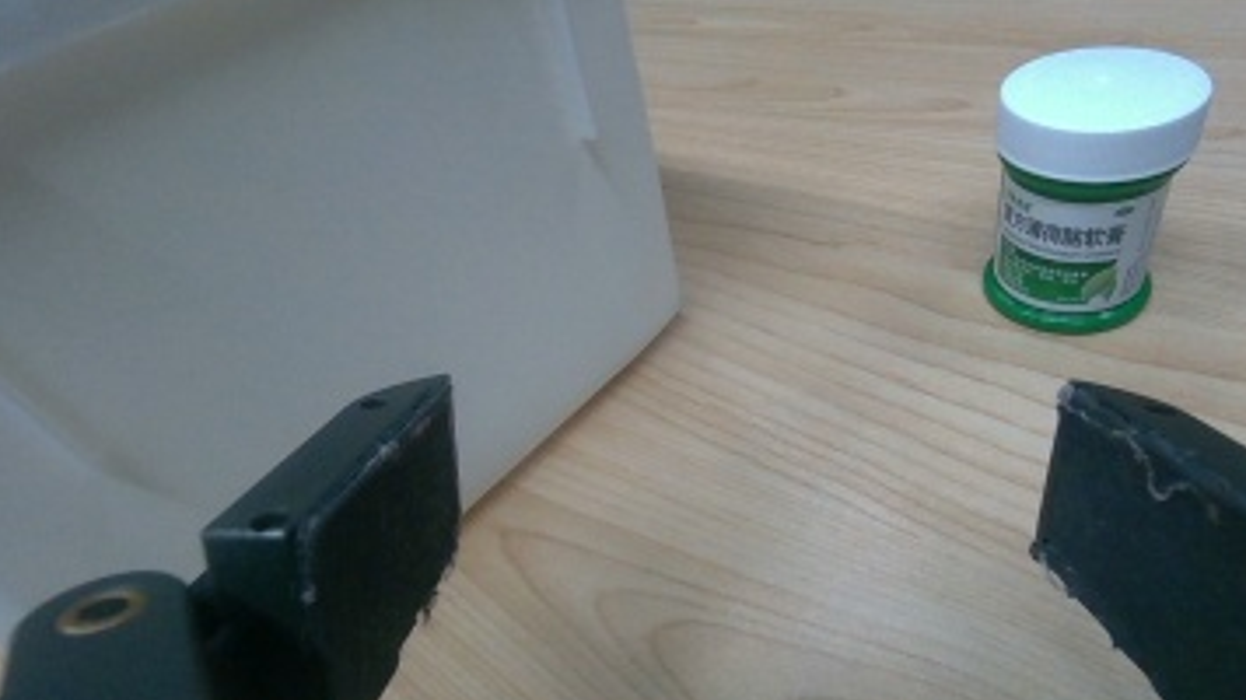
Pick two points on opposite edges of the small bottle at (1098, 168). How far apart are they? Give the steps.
Real span ≈ 6.5 cm
Opposite edges: (1080, 330), (1112, 45)
Span in pixels = √((1112 - 1080)² + (330 - 45)²) = 287 px
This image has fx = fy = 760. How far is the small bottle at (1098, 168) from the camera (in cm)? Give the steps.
Depth = focal length · real span / span in pixels = 760 · 6.5 / 287 = 17.2 cm
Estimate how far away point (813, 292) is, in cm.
21.8
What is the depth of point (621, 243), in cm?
18.7
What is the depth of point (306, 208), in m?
0.122
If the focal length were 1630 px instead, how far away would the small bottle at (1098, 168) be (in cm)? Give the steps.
Depth = focal length · real span / span in pixels = 1630 · 6.5 / 287 = 36.9 cm
